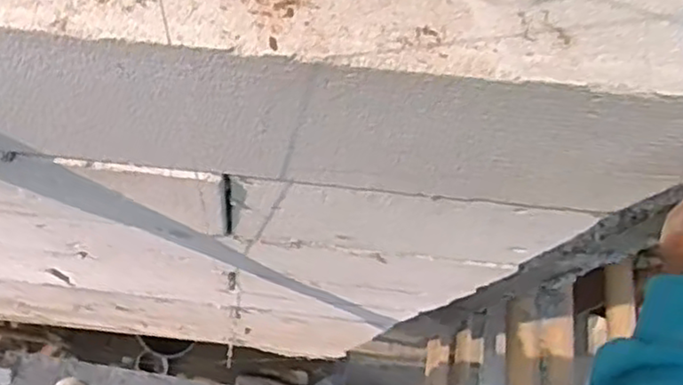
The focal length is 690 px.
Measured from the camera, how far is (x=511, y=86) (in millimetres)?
355

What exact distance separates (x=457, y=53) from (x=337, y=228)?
0.346 m

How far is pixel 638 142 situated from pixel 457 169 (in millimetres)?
110

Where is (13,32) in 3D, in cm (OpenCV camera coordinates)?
(-16.0, -7.8, 31.8)

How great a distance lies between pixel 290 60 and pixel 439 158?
0.162 m

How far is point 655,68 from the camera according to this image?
1.179 ft

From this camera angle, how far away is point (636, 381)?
384mm

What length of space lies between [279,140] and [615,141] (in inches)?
7.66

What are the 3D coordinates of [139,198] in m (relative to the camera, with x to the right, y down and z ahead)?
(-0.174, 0.005, 0.577)

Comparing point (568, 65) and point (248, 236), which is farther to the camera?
point (248, 236)

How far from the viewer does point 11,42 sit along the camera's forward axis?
32.7 cm

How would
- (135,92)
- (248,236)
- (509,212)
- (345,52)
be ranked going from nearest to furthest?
(345,52) → (135,92) → (509,212) → (248,236)

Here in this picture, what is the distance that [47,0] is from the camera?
32.0 centimetres

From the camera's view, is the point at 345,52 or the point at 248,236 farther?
the point at 248,236

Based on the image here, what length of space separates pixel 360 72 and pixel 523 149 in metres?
0.144

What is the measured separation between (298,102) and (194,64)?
0.215ft

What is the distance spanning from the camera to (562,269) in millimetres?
1286

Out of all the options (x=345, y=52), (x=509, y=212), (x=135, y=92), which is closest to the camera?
(x=345, y=52)

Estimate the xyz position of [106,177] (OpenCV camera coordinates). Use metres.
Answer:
(-0.188, -0.012, 0.532)

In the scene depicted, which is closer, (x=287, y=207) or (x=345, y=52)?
(x=345, y=52)

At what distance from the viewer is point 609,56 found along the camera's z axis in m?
0.359

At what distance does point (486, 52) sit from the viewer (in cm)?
34.9

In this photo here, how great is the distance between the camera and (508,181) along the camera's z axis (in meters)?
0.506
